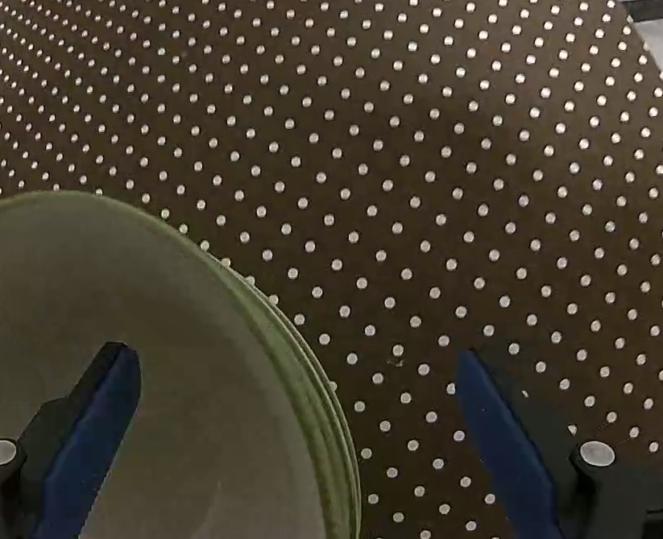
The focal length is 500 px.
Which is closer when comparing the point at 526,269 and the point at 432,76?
the point at 526,269

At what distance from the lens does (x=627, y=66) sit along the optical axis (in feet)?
0.587

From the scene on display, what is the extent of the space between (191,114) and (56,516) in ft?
0.572

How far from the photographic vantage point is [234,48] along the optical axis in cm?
20.6

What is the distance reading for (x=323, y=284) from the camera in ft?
0.587

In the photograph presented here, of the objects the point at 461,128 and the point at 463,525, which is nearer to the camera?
the point at 463,525

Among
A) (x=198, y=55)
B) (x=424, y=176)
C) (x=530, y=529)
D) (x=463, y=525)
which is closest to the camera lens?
(x=530, y=529)

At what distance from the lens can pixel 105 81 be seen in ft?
0.701

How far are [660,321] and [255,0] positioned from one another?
0.742ft

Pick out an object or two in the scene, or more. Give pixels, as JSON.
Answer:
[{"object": "green bowls", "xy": [206, 394]}]

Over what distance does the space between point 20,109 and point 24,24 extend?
7.1 cm

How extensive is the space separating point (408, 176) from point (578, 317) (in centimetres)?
8.2

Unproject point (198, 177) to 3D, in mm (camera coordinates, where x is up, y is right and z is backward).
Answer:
(37, -54, -195)

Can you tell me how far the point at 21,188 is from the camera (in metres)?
0.209

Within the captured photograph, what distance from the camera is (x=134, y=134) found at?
0.204 meters

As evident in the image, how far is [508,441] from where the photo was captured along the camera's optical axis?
0.282 ft

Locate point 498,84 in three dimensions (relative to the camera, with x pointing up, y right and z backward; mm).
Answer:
(74, 70, -185)

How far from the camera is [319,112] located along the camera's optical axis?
0.635 feet
